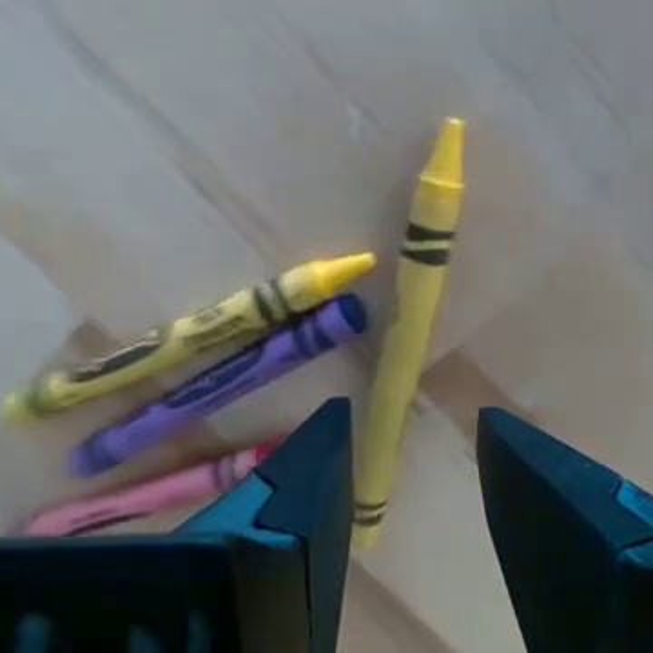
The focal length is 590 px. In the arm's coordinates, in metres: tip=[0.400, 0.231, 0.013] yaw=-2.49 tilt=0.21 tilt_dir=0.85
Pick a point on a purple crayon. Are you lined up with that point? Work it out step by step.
Purple crayon: pixel (332, 323)
Going straight down, the gripper lands at: (436, 393)
Gap right in the picture ≈ -0.020 m
Gap up in the picture ≈ 0.017 m
Picture right, in the arm's axes = (cos(yaw), sin(yaw)) = (cos(-2.49), sin(-2.49)) = (-0.795, -0.606)
Picture up, in the arm's axes = (-sin(yaw), cos(yaw)) = (0.606, -0.795)
Move = gap right × picture right + gap up × picture up = -0.020 × (-0.795, -0.606) + 0.017 × (0.606, -0.795) = (0.026, -0.001) m
Goal = tip + move = (0.400, 0.231) + (0.026, -0.001) = (0.426, 0.230) m
Distance to move = √(0.026² + (-0.001)²) = 0.026 m
Lined up (within 0.02 m)? 0.026 ≥ 0.02, so no
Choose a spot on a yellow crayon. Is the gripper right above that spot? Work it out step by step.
Yellow crayon: pixel (438, 200)
Going straight down, the gripper lands at: (436, 393)
Gap right in the picture ≈ -0.002 m
Gap up in the picture ≈ 0.040 m
Picture right, in the arm's axes = (cos(yaw), sin(yaw)) = (cos(-2.49), sin(-2.49)) = (-0.795, -0.606)
Picture up, in the arm's axes = (-sin(yaw), cos(yaw)) = (0.606, -0.795)
Move = gap right × picture right + gap up × picture up = -0.002 × (-0.795, -0.606) + 0.040 × (0.606, -0.795) = (0.026, -0.031) m
Goal = tip + move = (0.400, 0.231) + (0.026, -0.031) = (0.426, 0.200) m
Distance to move = √(0.026² + (-0.031)²) = 0.040 m
Lined up (within 0.02 m)? 0.040 ≥ 0.02, so no
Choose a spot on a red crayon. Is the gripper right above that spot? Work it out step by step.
Red crayon: pixel (187, 487)
Going straight down, the gripper lands at: (436, 393)
Gap right in the picture ≈ -0.055 m
Gap up in the picture ≈ -0.026 m
Picture right, in the arm's axes = (cos(yaw), sin(yaw)) = (cos(-2.49), sin(-2.49)) = (-0.795, -0.606)
Picture up, in the arm's axes = (-sin(yaw), cos(yaw)) = (0.606, -0.795)
Move = gap right × picture right + gap up × picture up = -0.055 × (-0.795, -0.606) + (-0.026) × (0.606, -0.795) = (0.028, 0.054) m
Goal = tip + move = (0.400, 0.231) + (0.028, 0.054) = (0.428, 0.285) m
Distance to move = √(0.028² + 0.054²) = 0.061 m
Lined up (within 0.02 m)? 0.061 ≥ 0.02, so no
